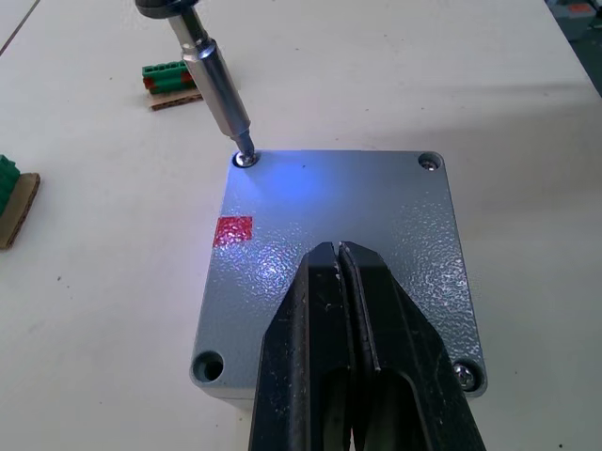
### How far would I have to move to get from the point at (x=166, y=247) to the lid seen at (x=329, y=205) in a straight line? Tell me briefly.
Estimated: 9.5 cm.

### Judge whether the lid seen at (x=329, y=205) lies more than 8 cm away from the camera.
yes

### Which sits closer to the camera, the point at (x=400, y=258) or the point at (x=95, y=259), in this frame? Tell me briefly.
the point at (x=400, y=258)

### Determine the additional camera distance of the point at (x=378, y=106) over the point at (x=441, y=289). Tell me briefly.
It's 12.3 cm farther away.

